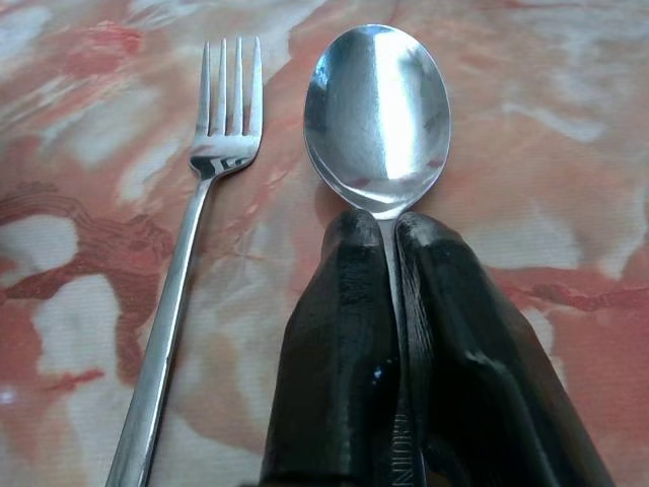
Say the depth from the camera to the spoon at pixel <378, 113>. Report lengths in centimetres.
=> About 12.4 cm.
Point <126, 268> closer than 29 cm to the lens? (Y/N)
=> Y.
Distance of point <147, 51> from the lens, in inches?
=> About 7.2 in.
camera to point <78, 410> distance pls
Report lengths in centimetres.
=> About 9.9 cm.
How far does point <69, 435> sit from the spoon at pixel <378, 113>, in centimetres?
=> About 11.7 cm.
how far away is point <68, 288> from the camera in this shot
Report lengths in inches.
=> About 4.6 in.
